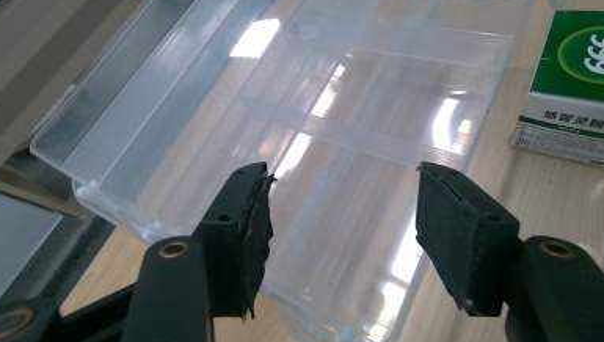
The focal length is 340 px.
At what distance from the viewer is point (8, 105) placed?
107.4cm

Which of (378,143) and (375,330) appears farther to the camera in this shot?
(378,143)

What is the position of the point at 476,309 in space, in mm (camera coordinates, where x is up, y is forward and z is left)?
(-31, 75, -39)

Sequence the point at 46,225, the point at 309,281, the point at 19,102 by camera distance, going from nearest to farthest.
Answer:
the point at 309,281
the point at 19,102
the point at 46,225

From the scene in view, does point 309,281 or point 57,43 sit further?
point 57,43

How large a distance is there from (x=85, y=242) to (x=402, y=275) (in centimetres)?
133.4

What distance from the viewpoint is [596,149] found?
0.259m

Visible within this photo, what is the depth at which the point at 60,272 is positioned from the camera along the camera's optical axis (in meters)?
1.244

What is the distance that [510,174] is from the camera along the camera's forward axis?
0.294 m

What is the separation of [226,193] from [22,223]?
144.4 centimetres

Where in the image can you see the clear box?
[212, 99]

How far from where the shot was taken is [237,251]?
73mm

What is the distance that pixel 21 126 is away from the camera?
111.8cm

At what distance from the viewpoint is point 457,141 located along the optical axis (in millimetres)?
319

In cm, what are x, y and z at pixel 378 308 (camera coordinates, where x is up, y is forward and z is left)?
(-11.4, 28.1, -6.4)

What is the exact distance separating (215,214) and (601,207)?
1.029 feet

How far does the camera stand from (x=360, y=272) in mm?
297

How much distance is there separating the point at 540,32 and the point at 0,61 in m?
1.350
